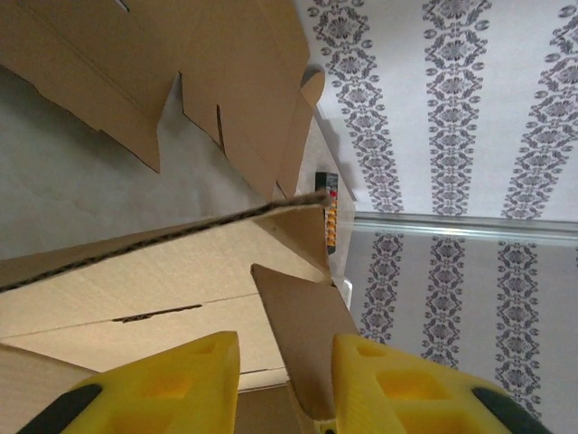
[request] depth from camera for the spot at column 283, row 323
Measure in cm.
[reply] 10.4
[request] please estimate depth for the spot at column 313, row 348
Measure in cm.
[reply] 10.5
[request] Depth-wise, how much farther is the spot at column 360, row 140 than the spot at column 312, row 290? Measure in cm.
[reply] 51.0
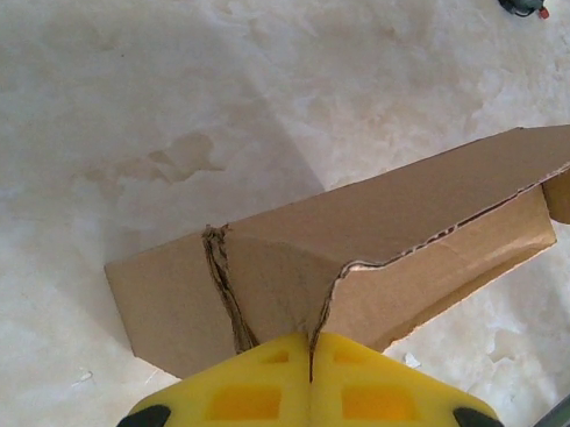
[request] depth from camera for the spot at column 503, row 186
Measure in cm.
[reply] 12.2
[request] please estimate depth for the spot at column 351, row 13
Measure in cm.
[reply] 36.4
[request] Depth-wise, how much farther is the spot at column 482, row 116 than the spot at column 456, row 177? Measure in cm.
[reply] 28.7
